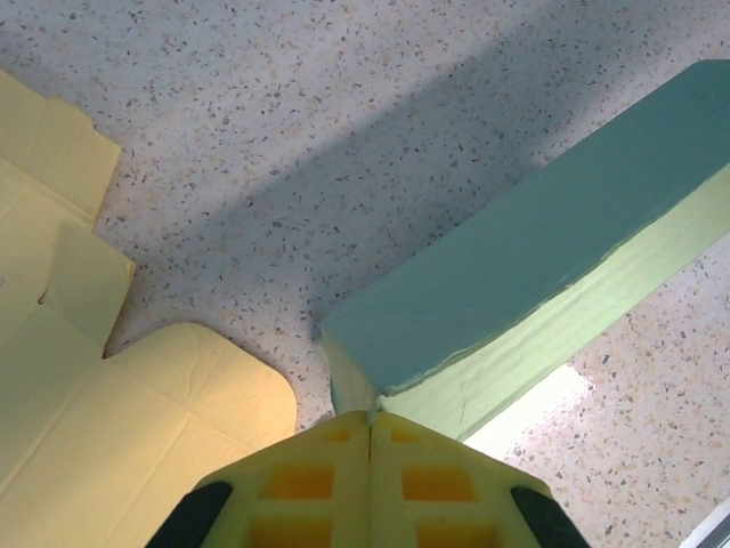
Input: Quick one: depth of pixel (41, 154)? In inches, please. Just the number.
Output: 8.0
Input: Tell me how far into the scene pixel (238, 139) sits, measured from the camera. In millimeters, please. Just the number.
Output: 221
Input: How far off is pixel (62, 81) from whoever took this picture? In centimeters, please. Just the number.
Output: 21.3
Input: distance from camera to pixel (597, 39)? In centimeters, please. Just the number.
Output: 25.3
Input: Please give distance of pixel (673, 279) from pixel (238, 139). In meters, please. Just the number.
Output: 0.245
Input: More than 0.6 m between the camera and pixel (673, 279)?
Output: No
